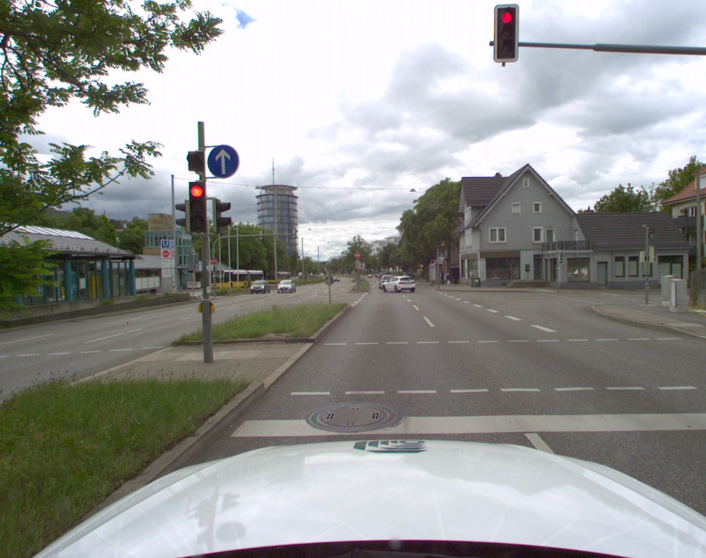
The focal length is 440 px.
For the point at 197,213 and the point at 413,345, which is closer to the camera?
the point at 197,213

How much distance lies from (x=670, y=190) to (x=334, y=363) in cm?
6026

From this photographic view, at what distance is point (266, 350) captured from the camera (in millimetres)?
9015

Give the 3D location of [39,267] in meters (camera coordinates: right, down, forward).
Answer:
(-2.65, -0.09, 3.92)

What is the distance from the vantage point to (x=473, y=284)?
43618mm

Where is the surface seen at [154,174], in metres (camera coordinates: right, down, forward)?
(-1.68, -0.88, 3.88)

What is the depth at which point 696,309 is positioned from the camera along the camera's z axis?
14.8m

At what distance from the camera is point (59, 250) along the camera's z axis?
3.85 m

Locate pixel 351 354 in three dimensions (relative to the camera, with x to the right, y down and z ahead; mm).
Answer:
(0, 1460, 8587)

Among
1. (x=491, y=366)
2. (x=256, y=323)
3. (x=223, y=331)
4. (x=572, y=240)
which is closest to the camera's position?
(x=491, y=366)

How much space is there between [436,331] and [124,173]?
9.21m

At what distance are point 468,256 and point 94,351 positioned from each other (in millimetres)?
43057

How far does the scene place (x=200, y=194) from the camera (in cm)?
783

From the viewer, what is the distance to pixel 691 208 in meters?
43.5

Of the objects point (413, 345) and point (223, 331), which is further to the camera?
point (223, 331)

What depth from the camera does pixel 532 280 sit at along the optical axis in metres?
42.2

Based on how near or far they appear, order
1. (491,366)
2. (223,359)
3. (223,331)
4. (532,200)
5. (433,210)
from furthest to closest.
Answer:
(433,210), (532,200), (223,331), (223,359), (491,366)

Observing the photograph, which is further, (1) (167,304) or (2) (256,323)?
(1) (167,304)

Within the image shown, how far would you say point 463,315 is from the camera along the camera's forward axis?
15841mm

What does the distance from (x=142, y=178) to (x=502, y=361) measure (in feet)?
20.4

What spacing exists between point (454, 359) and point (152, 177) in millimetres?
5751

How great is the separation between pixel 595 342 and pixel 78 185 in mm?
9545

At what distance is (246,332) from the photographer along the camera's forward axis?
1047 cm
